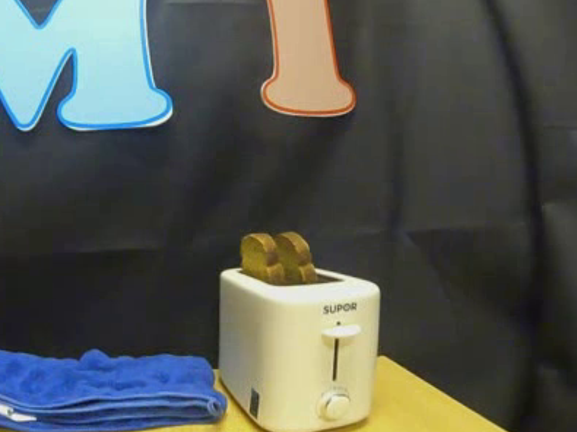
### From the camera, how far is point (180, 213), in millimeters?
604

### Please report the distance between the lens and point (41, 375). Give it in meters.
0.446

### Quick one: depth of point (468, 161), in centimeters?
69.3

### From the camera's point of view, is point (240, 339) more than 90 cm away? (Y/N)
N

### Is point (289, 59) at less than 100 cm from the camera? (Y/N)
Y

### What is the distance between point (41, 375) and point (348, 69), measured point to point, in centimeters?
65.8

